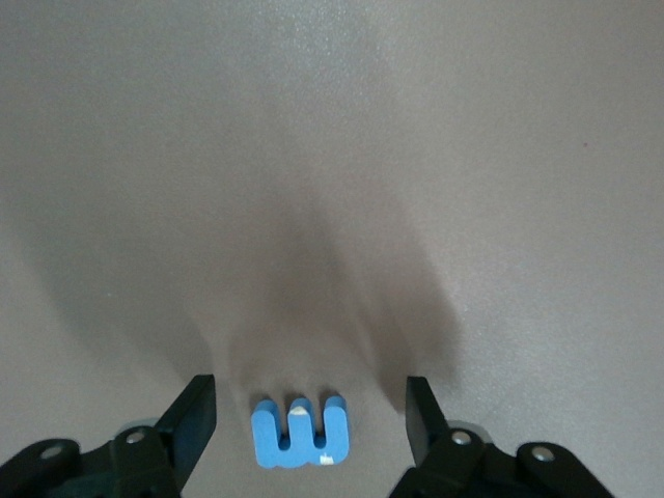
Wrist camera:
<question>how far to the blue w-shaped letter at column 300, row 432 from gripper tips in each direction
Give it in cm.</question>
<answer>0.3 cm to the left, 0.4 cm down, 1.4 cm back</answer>
